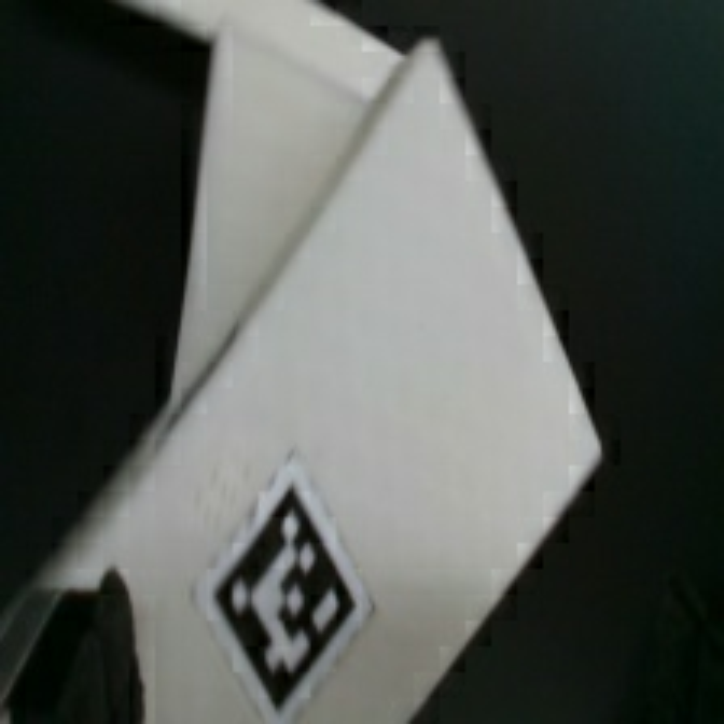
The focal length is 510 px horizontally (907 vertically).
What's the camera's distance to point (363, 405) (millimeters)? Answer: 99 millimetres.
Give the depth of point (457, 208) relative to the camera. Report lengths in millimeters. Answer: 96 millimetres.
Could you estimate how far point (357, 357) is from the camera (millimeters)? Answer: 97 millimetres.
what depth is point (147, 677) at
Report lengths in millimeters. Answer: 99 millimetres.
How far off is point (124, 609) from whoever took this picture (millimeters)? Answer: 87 millimetres.
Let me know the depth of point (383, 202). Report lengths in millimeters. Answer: 94 millimetres.
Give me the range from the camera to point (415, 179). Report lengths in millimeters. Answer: 94 millimetres.
